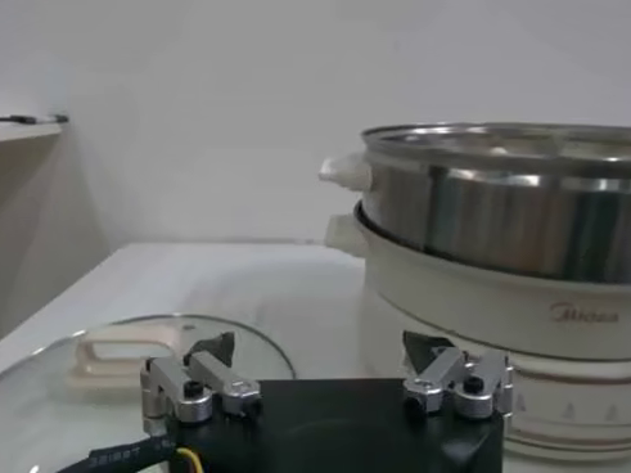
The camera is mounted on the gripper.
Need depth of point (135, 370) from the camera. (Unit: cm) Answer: 35.5cm
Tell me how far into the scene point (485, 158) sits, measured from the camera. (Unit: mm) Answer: 256mm
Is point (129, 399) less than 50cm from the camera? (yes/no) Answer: yes
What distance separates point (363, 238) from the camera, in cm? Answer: 37.1cm
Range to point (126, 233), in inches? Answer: 29.9in
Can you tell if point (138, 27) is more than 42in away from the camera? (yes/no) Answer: no
